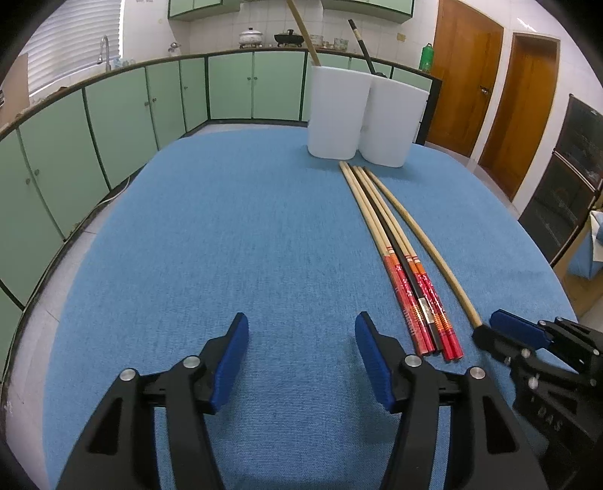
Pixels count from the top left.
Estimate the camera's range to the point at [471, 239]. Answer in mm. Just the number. 206
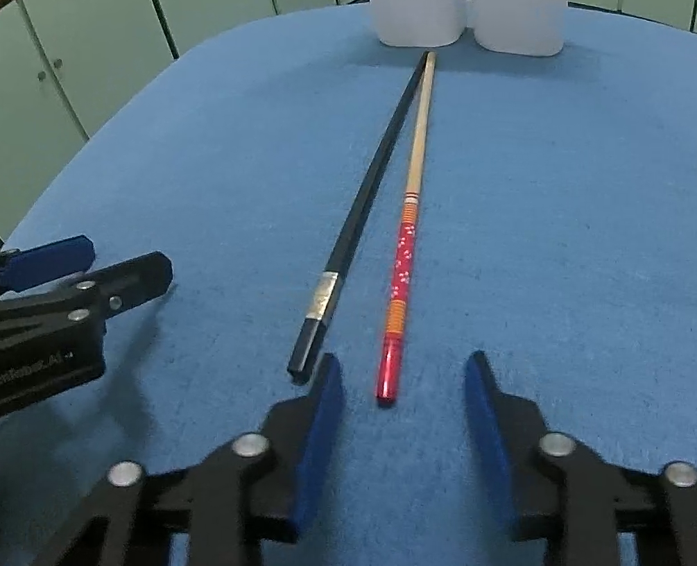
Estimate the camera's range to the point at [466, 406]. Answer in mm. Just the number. 120
